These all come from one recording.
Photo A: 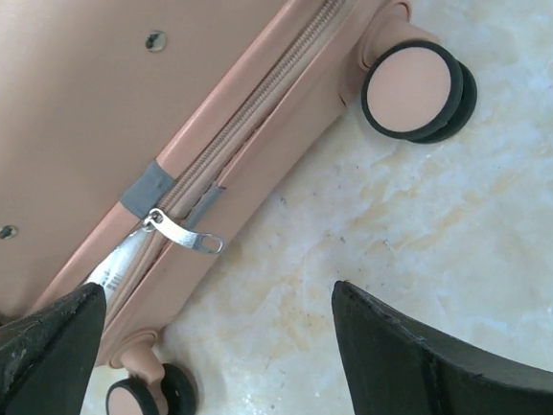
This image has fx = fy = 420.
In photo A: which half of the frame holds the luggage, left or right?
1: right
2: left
2

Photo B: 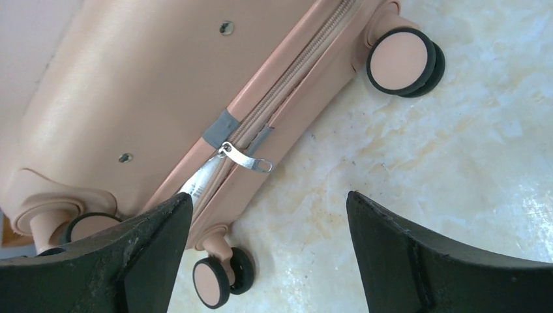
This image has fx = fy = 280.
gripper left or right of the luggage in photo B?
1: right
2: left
1

